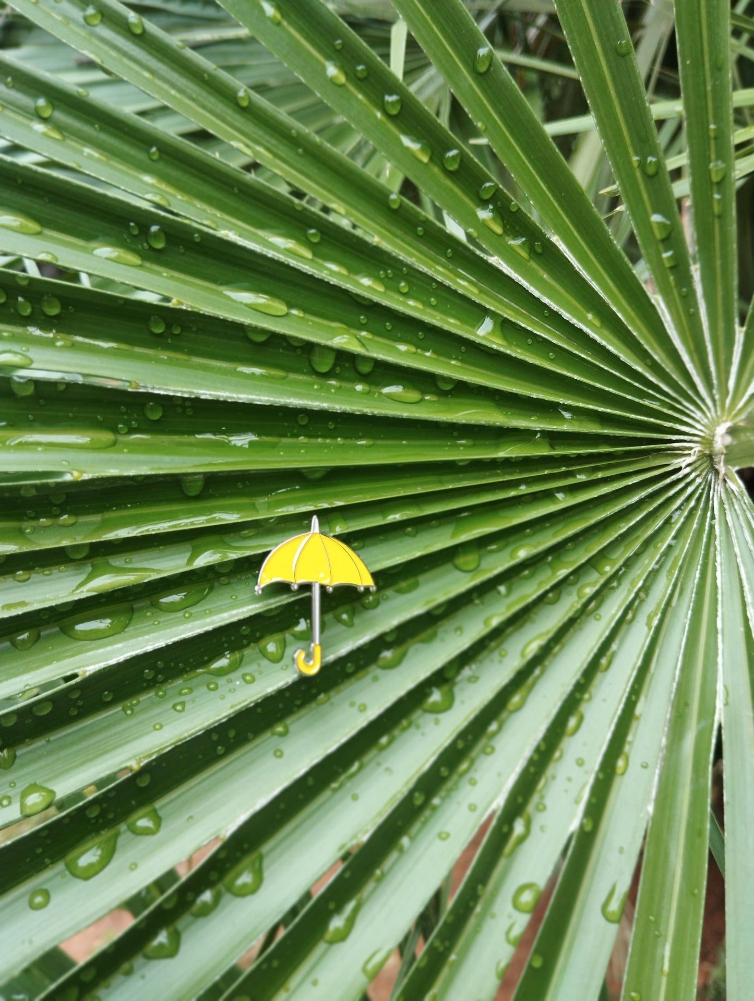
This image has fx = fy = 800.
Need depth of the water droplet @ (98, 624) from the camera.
0.15 m

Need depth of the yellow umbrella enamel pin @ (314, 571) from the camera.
0.15 m

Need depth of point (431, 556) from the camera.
0.17 m

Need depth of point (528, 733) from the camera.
0.16 m

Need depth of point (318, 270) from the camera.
0.15 m

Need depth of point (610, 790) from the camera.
0.16 m

